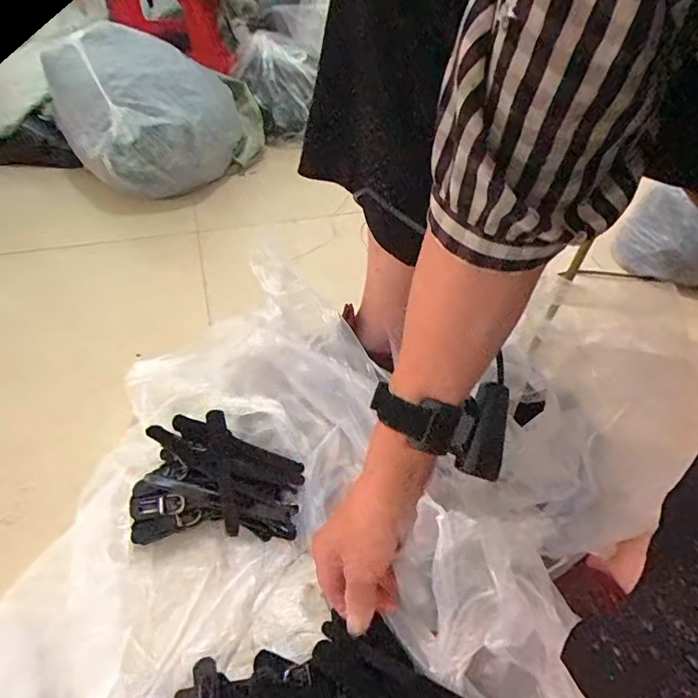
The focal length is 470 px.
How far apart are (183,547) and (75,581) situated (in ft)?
0.288

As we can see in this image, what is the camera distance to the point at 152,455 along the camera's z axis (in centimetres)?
46.2

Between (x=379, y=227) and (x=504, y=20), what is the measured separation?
21.1 cm

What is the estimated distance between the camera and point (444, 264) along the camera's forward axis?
294 millimetres

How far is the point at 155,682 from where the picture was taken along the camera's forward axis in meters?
0.343

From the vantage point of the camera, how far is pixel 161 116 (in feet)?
2.264

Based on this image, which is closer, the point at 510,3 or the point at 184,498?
the point at 510,3

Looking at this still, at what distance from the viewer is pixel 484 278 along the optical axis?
0.946ft

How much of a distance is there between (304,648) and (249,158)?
0.752 metres

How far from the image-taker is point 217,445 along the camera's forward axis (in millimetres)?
442

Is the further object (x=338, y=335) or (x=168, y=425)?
(x=168, y=425)

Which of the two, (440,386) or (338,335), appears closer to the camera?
(440,386)

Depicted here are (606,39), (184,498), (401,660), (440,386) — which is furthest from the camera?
(184,498)

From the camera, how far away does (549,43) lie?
20.8 centimetres

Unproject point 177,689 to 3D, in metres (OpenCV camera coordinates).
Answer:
(-0.124, 0.247, 0.343)

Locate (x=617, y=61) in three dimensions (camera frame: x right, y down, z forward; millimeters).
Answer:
(113, -121, 200)

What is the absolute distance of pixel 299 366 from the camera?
39.1 centimetres

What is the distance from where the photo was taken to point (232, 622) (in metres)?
0.377

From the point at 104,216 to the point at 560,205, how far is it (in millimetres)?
761

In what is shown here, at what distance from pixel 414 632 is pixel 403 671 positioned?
0.086ft

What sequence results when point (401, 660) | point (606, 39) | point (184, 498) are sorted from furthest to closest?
point (184, 498)
point (401, 660)
point (606, 39)

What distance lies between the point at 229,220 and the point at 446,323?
0.554 meters

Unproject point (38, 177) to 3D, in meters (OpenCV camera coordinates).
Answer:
(-0.536, -0.296, 0.816)
